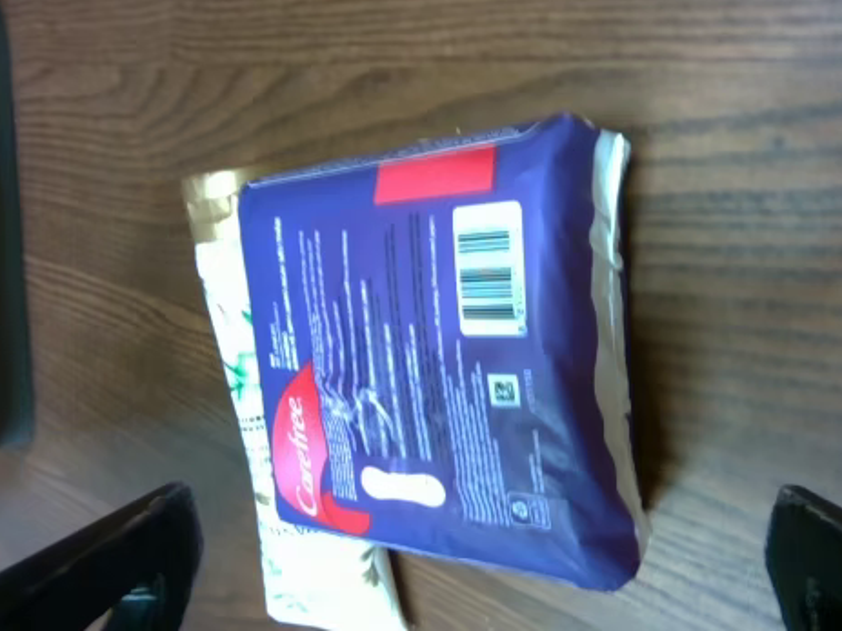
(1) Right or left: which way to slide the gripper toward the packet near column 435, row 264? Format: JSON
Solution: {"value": "left"}
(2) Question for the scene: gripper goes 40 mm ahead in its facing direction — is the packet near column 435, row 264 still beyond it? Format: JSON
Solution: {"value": true}
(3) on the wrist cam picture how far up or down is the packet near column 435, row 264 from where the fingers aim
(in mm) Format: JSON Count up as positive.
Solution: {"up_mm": 16}
